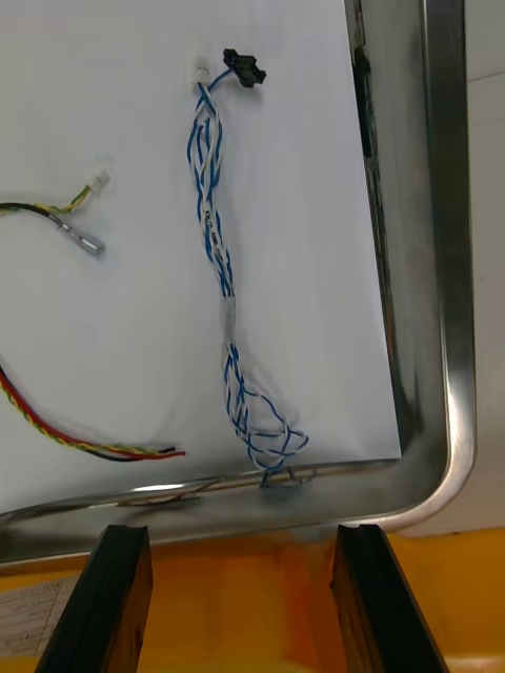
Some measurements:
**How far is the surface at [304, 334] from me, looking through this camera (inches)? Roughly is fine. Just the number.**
7

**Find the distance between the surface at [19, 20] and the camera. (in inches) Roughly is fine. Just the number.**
5

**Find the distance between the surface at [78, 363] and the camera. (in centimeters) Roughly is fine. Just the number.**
18

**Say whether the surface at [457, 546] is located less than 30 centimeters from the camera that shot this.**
yep

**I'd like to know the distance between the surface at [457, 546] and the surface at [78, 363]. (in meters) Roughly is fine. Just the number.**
0.21

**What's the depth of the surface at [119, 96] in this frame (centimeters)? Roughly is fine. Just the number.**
14

